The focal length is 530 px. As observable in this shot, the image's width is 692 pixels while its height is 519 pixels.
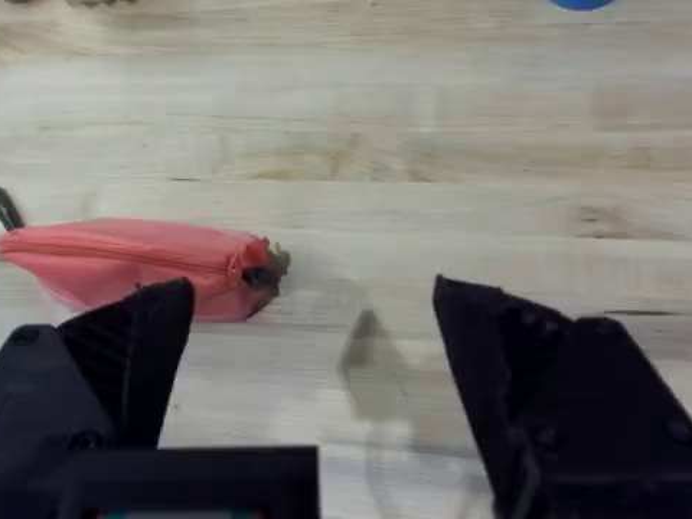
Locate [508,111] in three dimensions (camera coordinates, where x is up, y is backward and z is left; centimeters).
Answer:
(12.8, -46.5, -13.9)

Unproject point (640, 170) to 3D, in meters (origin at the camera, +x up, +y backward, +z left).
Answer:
(0.072, -0.440, -0.236)

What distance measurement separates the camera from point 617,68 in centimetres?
45.8

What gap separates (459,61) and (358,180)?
141 mm

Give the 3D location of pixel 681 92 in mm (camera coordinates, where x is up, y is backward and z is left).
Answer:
(136, -446, -272)

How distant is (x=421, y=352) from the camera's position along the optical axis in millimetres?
441

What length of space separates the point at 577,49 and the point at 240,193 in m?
0.322

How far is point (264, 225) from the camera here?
1.576 feet

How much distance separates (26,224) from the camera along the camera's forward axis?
518 millimetres

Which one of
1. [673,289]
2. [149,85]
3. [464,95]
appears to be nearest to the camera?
[673,289]

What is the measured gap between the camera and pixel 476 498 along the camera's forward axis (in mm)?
417

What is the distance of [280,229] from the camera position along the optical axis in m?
0.478

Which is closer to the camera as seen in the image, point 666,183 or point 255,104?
point 666,183

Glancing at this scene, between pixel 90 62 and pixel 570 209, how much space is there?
49.6 cm

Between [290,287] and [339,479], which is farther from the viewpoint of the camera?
[290,287]

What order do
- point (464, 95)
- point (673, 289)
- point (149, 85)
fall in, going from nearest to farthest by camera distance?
point (673, 289)
point (464, 95)
point (149, 85)

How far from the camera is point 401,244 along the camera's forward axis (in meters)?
0.459

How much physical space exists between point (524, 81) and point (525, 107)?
24 mm

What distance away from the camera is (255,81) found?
508 millimetres

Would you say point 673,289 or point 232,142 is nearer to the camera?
point 673,289

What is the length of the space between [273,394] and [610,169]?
1.104ft

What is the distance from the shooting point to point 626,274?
428 millimetres

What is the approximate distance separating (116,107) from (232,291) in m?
0.264
